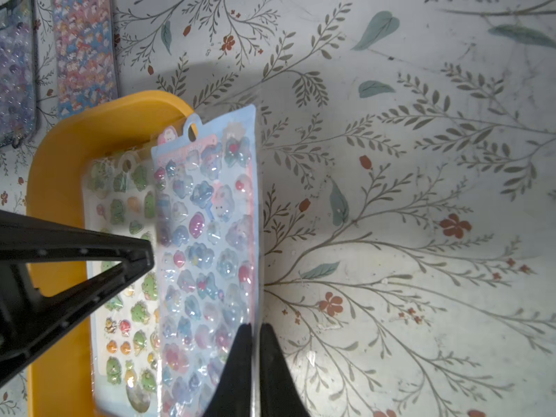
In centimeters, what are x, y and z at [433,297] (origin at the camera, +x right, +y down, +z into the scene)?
(9.6, 5.2, 15.6)

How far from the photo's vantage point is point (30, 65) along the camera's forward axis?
10.28 inches

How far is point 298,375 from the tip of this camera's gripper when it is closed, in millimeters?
105

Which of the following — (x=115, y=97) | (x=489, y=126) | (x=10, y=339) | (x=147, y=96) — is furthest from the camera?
(x=115, y=97)

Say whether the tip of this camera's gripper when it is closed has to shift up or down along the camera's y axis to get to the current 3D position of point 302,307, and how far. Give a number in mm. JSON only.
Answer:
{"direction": "down", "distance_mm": 19}

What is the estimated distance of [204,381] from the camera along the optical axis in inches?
4.43

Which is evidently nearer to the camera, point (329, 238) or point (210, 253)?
point (210, 253)

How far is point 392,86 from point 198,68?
160mm

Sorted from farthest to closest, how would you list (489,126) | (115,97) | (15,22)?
(15,22)
(115,97)
(489,126)

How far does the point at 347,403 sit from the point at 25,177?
16.01 inches

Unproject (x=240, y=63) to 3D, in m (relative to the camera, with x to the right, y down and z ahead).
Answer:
(-0.033, -0.115, 0.194)

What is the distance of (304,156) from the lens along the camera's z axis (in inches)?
7.05

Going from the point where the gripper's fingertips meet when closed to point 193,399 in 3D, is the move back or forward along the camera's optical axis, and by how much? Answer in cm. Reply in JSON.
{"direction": "forward", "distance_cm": 1.9}

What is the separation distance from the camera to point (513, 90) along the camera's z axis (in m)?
0.150

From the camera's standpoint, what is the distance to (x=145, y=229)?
0.462ft

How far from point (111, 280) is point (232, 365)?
0.084 meters

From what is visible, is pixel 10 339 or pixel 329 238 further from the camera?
pixel 329 238

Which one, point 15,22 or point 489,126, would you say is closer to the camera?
point 489,126

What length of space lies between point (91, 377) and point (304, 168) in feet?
0.778

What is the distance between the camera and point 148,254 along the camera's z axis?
12.1 centimetres

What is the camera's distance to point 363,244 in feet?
0.549

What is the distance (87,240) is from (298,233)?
0.130m

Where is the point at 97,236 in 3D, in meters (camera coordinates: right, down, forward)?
(-0.093, 0.013, 0.111)

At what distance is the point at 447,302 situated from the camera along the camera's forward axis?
155 millimetres

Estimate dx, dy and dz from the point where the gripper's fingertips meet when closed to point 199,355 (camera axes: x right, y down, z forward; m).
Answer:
(-0.031, 0.019, 0.019)

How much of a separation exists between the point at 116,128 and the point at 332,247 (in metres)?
0.167

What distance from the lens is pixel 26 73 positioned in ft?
0.864
